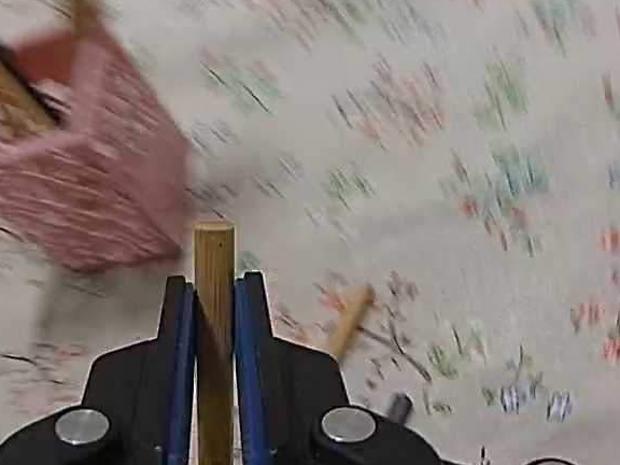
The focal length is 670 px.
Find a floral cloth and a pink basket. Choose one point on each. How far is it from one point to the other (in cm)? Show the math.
Floral cloth: pixel (432, 87), depth ≈ 31.4 cm
Pink basket: pixel (92, 188), depth ≈ 27.4 cm
Gap across the image ≈ 16.5 cm
Depth gap = 31.4 − 27.4 = 4.0 cm
Total distance = √(gap across the image² + depth gap²) = √(16.5² + 4.0²) = 17.0 cm
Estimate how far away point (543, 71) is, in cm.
29.0
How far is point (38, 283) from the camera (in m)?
0.344
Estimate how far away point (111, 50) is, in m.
0.279
